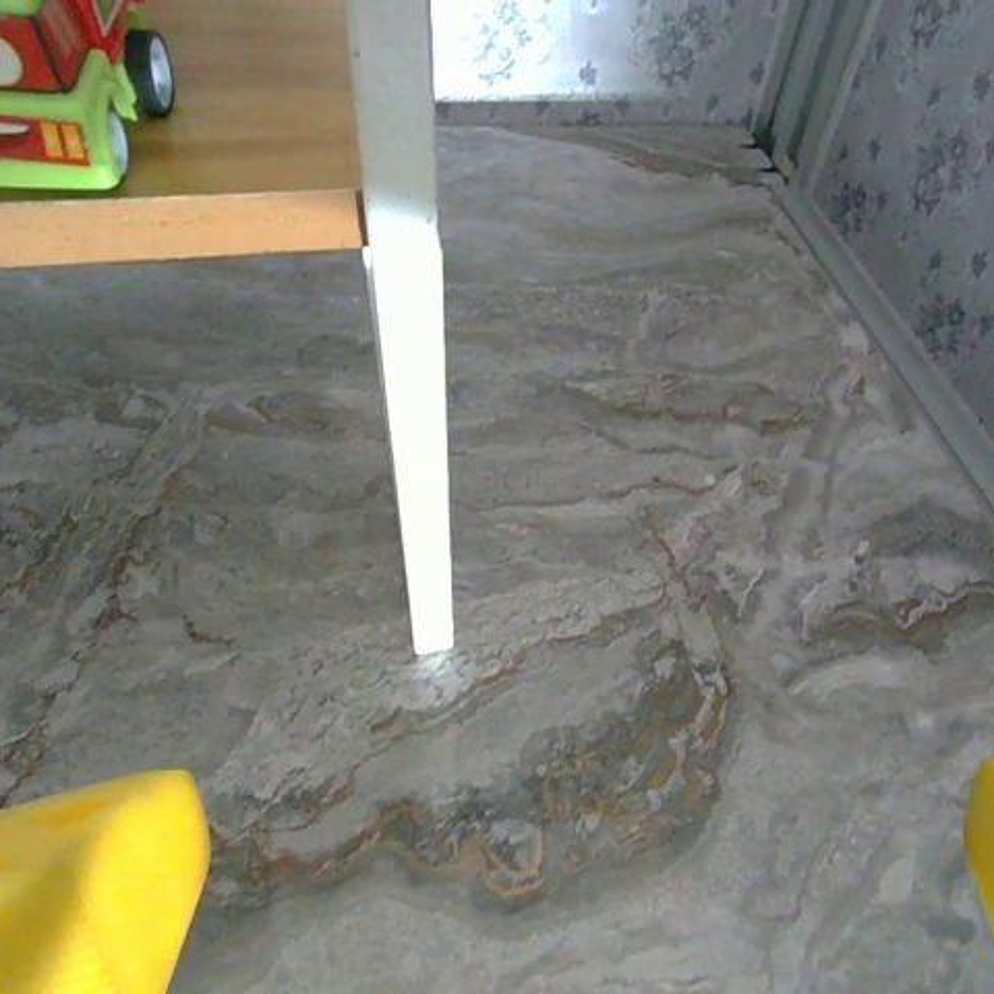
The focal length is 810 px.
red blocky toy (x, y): (17, 94)
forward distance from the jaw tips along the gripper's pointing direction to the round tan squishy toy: round tan squishy toy not found
